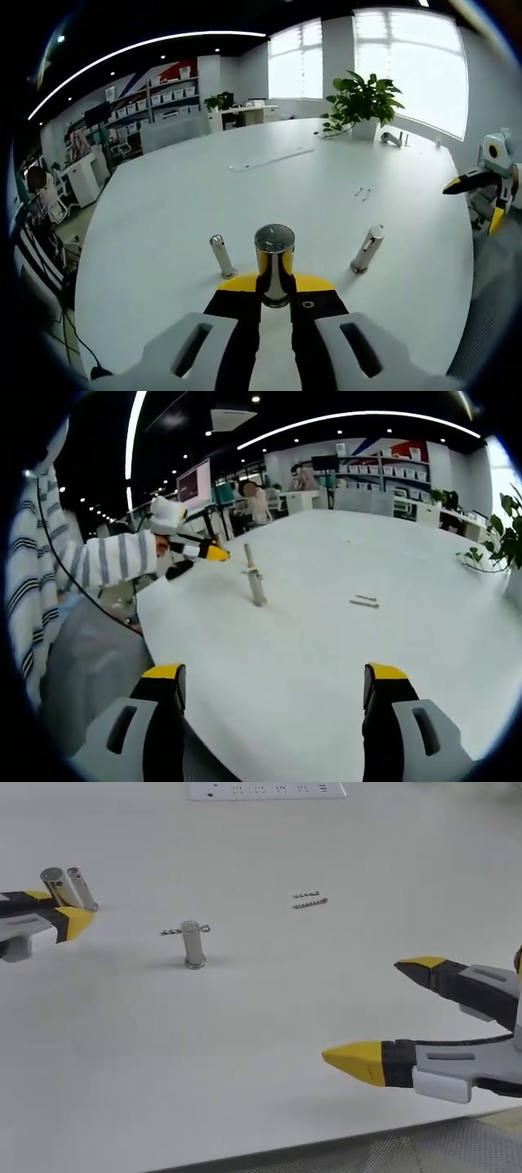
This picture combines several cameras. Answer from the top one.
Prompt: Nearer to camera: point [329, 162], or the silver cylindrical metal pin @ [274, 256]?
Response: silver cylindrical metal pin @ [274, 256]

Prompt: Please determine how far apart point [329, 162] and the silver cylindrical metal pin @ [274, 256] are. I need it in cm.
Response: 46.1

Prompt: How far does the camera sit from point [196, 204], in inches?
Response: 12.6

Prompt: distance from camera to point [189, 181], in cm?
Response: 40.7

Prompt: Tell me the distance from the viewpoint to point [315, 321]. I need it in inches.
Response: 2.1

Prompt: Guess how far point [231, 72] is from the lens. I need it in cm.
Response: 415.9

